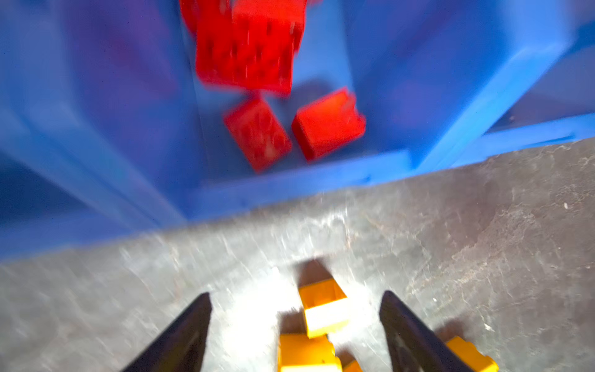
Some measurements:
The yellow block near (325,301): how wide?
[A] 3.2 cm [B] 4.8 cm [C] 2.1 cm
[A]
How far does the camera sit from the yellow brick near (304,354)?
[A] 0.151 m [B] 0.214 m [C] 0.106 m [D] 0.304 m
[A]
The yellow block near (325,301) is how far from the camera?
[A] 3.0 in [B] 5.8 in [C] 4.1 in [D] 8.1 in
[B]
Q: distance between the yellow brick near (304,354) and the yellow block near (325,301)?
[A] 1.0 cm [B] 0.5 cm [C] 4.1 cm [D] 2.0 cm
[C]
